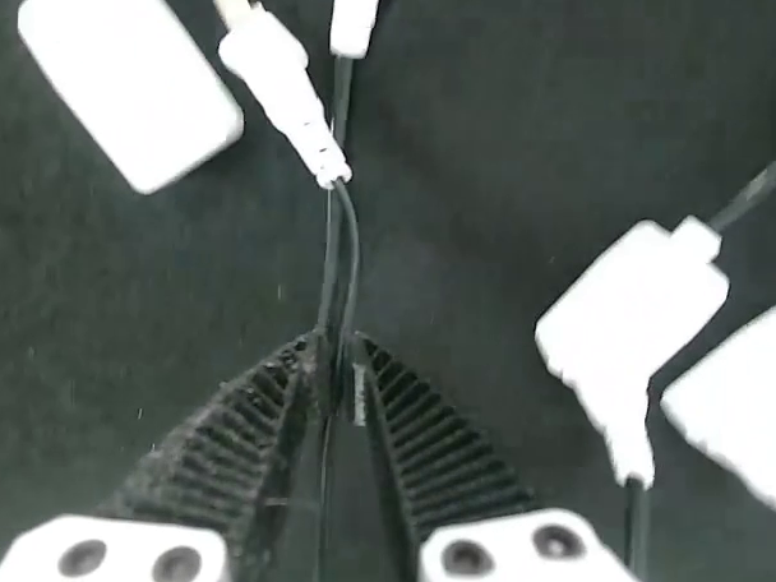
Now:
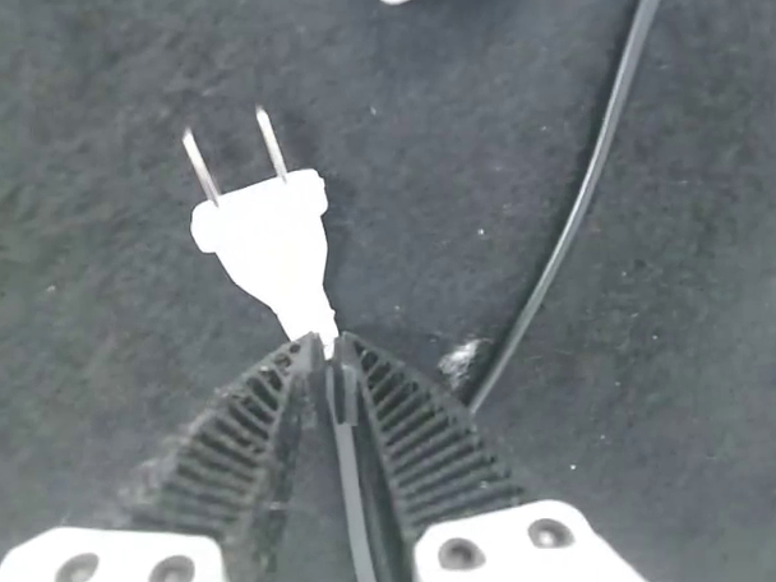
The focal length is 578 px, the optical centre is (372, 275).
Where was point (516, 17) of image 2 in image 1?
[251, 156]
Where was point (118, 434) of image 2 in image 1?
[86, 434]
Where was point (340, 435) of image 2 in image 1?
hidden
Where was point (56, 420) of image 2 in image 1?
[49, 429]
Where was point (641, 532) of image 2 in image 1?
hidden
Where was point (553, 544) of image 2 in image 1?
on the gripper
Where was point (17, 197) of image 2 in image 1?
out of view
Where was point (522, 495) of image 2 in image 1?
on the gripper
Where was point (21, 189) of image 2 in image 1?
out of view
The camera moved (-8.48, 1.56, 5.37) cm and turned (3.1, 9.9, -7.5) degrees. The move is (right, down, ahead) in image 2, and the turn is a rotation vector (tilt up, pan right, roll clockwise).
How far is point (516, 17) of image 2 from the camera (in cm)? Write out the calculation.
Match in image 1: (251, 156)
Lens distortion: small
Corrected for the turn = (251, 156) rotated by (-3.1, -9.9, 7.5) degrees = (160, 161)
Parallax in x = 160 − 516 = -356 px
Pixels from centre = 160 − 372 = -212 px
Depth = (focal length × move right − pixels from centre × move ahead) / parallax = (578 × (-8.48) − (-212) × 5.37) / (-356) = (-4901.44 − (-1138.44)) / (-356) = -3763 / (-356) = 10.6 cm
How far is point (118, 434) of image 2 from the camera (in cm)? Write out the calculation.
Match in image 1: (86, 434)
Lens distortion: small
Corrected for the turn = (86, 434) rotated by (-3.1, -9.9, 7.5) degrees = (-81, 438)
Parallax in x = -81 − 118 = -199 px
Pixels from centre = -81 − 372 = -453 px
Depth = (focal length × move right − pixels from centre × move ahead) / parallax = (578 × (-8.48) − (-453) × 5.37) / (-199) = (-4901.44 − (-2432.61)) / (-199) = -2468.83 / (-199) = 12.4 cm
